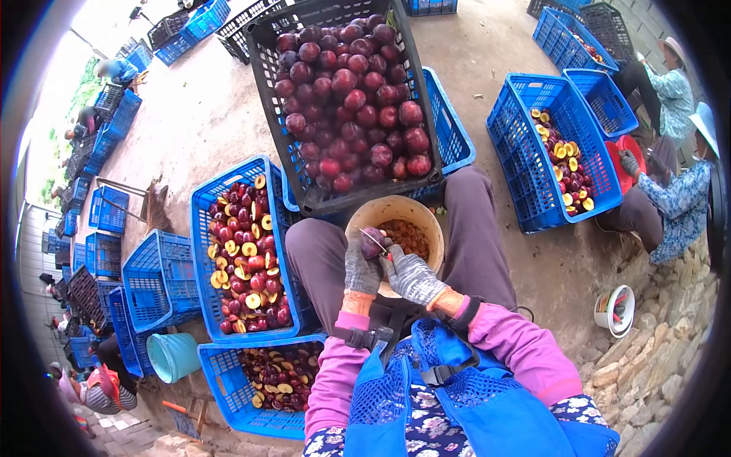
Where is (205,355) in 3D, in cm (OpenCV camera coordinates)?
(-59.5, 48.8, 58.0)

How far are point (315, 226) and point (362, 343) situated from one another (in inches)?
10.27

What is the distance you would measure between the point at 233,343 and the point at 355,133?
2.268ft

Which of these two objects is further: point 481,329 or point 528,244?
point 528,244

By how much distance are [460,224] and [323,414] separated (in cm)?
41.6

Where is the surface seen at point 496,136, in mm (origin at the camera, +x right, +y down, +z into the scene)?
(535, -352, 838)

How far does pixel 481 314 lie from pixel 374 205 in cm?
40.5

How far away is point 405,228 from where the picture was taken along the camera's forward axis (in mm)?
849

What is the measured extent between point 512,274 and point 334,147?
2.574 ft

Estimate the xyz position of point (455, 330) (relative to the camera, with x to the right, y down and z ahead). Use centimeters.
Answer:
(15.2, 19.5, 36.2)

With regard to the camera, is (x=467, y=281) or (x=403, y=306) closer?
(x=467, y=281)

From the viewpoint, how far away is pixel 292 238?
19.32 inches

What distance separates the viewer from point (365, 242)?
0.43 m

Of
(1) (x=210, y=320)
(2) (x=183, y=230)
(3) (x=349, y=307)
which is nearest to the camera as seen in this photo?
(3) (x=349, y=307)

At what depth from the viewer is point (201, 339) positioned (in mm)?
877

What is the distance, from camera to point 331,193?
0.59m

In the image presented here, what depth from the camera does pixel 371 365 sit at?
0.976 feet

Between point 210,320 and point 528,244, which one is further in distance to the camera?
point 528,244

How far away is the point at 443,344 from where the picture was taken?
14.05 inches

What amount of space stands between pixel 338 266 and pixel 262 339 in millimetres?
346

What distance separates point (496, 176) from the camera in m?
0.85

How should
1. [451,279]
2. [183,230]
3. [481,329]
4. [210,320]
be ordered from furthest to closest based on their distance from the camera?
[183,230], [210,320], [451,279], [481,329]

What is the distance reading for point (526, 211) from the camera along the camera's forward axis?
2.423 feet
